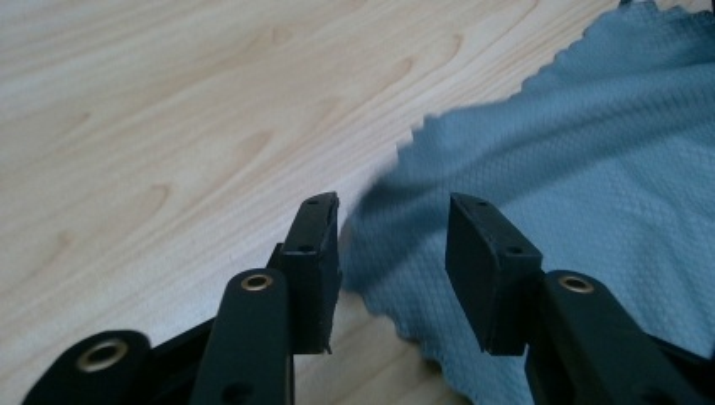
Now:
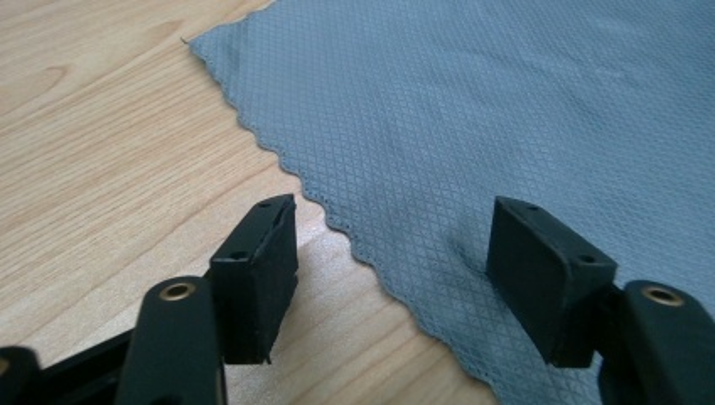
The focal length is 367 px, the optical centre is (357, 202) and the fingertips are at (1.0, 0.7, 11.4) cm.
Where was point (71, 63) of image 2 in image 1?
[171, 182]
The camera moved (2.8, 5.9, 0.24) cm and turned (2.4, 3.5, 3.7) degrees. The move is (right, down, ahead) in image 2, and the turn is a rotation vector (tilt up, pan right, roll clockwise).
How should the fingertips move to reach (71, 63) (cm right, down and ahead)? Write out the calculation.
Match in image 1: (171, 182)
Lens distortion: small
Corrected for the turn = (171, 182) rotated by (-2.4, -3.5, -3.7) degrees = (142, 210)
Shift in y = 210 - 63 = 147 px
Pixels from centre = 210 - 202 = 8 px
Depth = (focal length · move down - pixels from centre · move ahead) / shift = (367 · 5.9 - 8 · 0.24) / 147 = (2165.3 - 1.92) / 147 = 2163.38 / 147 = 14.7 cm
Right of the camera ≈ -11.6 cm
Down from the camera ≈ -5.7 cm
From the fingertips = (right, down, depth) - fingertips = (-11.6, -5.7, 14.7) - (1.0, 0.7, 11.4) = (-12.6, -6.4, 3.3) cm
Between the fingers? no
